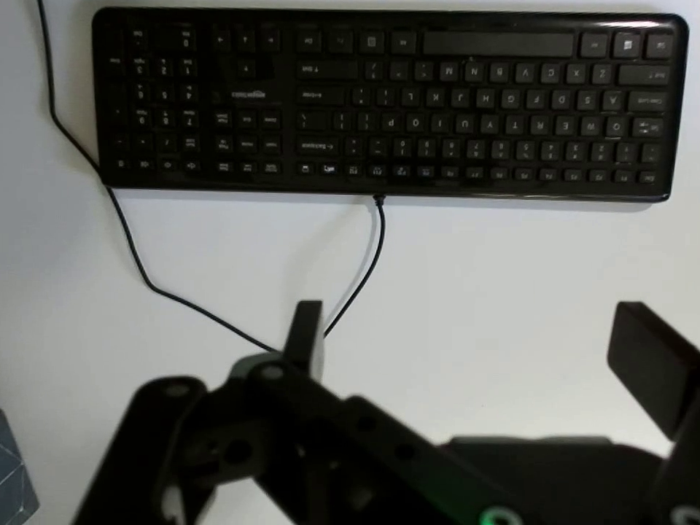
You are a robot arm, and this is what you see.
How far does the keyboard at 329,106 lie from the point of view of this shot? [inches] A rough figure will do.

16 inches.

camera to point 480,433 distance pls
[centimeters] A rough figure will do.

49 centimeters.

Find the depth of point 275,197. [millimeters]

456 millimeters.

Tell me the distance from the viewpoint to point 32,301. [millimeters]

498 millimeters.

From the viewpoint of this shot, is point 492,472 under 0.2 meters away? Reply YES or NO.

YES.

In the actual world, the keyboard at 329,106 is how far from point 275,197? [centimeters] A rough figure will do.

9 centimeters.

